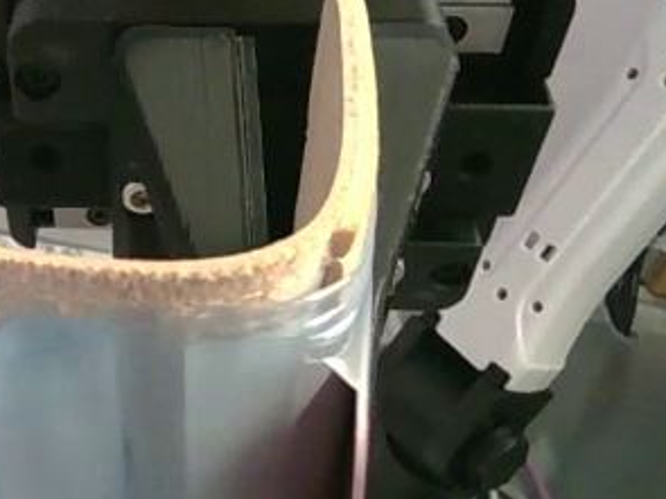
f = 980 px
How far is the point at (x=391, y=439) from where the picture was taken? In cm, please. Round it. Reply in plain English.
It's about 56 centimetres away.

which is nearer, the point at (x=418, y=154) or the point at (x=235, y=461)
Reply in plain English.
The point at (x=235, y=461) is nearer the lens.

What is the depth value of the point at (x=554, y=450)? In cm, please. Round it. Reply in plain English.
Roughly 74 centimetres from the viewpoint.

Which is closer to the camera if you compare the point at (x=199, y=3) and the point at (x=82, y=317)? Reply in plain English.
The point at (x=82, y=317), by the look of it.

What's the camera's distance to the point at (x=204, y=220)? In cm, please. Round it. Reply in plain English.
It's 14 centimetres away.

